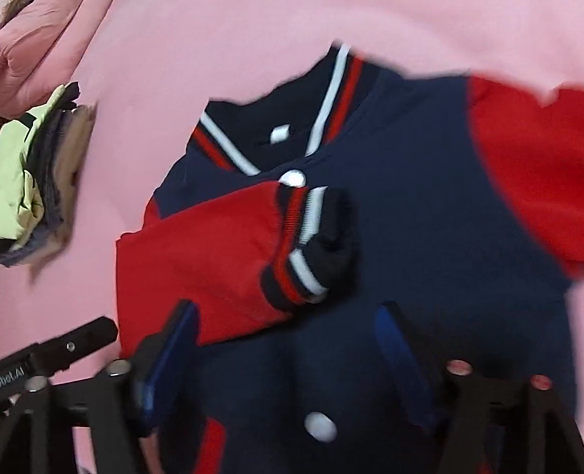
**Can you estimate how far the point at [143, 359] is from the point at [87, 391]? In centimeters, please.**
2.1 centimeters.

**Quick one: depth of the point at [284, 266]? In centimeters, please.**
18.4 centimeters.

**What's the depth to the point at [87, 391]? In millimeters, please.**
63 millimeters.

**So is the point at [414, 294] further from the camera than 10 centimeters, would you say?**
Yep.

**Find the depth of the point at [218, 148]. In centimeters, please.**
25.8 centimeters.

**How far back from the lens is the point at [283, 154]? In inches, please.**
9.2 inches.

